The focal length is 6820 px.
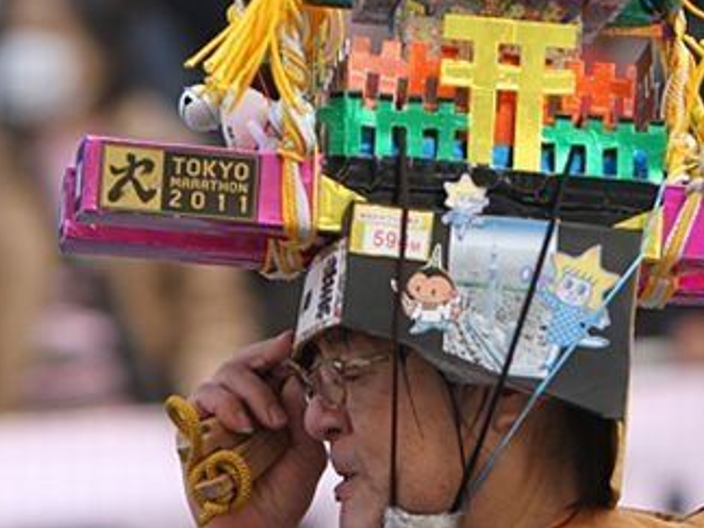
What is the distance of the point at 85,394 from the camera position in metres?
14.3

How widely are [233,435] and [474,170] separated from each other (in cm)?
69

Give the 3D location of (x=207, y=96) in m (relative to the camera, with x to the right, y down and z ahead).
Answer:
(-0.15, -0.18, 7.29)

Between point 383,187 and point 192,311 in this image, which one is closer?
point 383,187

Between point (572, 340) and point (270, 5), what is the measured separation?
0.48m

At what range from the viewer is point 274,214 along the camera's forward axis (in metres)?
7.07

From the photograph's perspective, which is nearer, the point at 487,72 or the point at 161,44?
the point at 487,72

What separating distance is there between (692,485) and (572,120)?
731 centimetres

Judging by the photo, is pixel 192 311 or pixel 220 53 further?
pixel 192 311

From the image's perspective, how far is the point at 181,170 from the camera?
274 inches

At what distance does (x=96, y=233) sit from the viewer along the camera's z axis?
7120 millimetres

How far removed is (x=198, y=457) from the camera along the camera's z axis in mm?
7684

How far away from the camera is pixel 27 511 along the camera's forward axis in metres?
14.4

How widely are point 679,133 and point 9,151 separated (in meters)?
6.93

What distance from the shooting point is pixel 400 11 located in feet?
24.0

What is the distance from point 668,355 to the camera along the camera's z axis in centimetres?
1454

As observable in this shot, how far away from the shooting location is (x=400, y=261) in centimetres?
706

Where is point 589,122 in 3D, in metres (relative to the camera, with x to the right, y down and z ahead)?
(0.25, -0.15, 7.21)

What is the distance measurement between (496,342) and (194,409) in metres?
0.66

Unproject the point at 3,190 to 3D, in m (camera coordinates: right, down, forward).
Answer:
(-0.72, -0.15, 14.06)

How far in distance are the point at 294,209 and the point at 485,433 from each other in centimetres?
35
